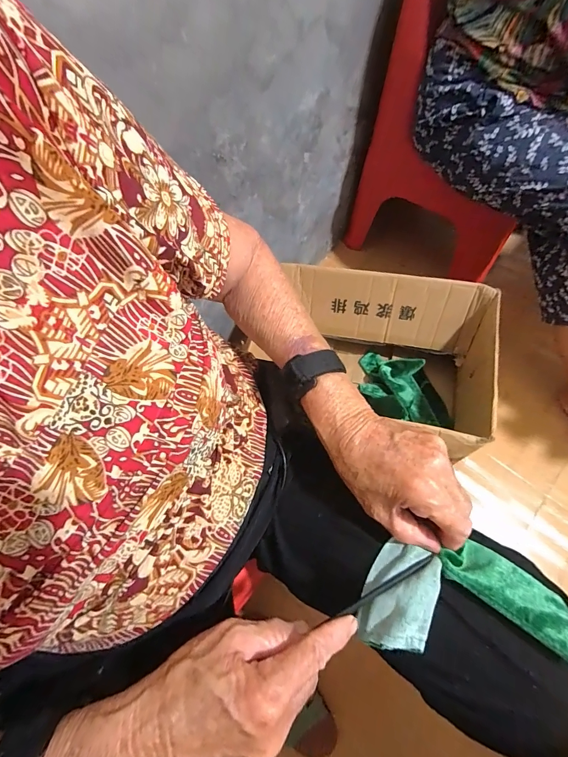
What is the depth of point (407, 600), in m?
0.259
